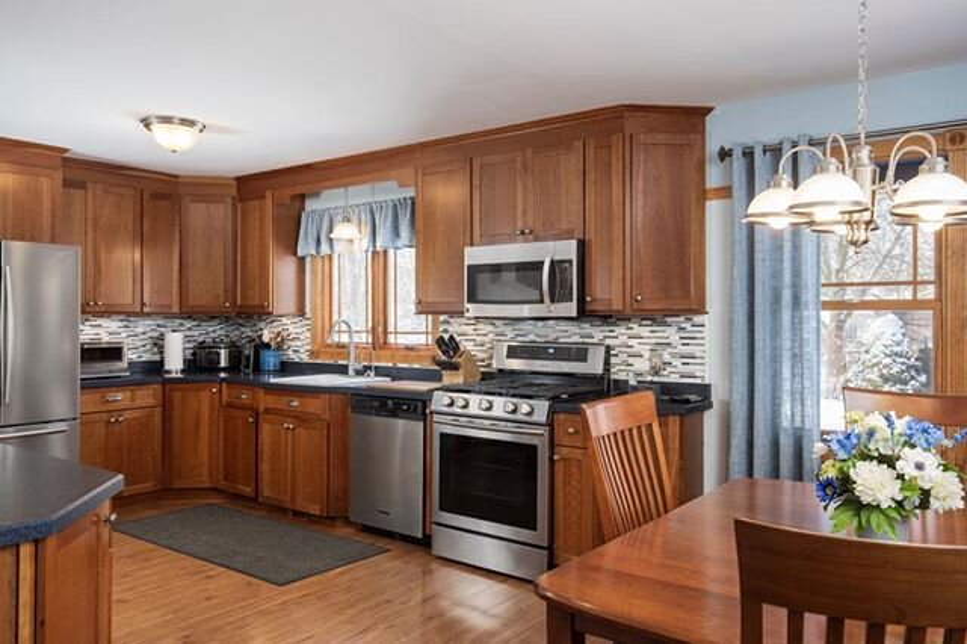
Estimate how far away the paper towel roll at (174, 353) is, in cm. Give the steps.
Edges: (173, 331), (173, 375)
Physical size ~ 33.0 cm
Size in the image = 375 - 331 = 44 px
Focal length ~ 740 px
Depth = focal length * physical size / size in the image = 740 * 33.0 / 44 = 555.0 cm
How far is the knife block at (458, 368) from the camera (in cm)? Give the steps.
Edges: (441, 380), (480, 369)
Physical size ~ 24.4 cm
Size in the image = sqrt((480 - 441)**2 + (380 - 369)**2) = 41 px
Depth = focal length * physical size / size in the image = 740 * 24.4 / 41 = 440.4 cm
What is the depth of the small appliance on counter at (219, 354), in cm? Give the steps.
Edges: (192, 356), (241, 356)
Physical size ~ 37.5 cm
Size in the image = 241 - 192 = 49 px
Depth = focal length * physical size / size in the image = 740 * 37.5 / 49 = 566.3 cm
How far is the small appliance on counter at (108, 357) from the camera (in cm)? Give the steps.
Edges: (80, 360), (128, 360)
Physical size ~ 33.2 cm
Size in the image = 128 - 80 = 48 px
Depth = focal length * physical size / size in the image = 740 * 33.2 / 48 = 511.8 cm
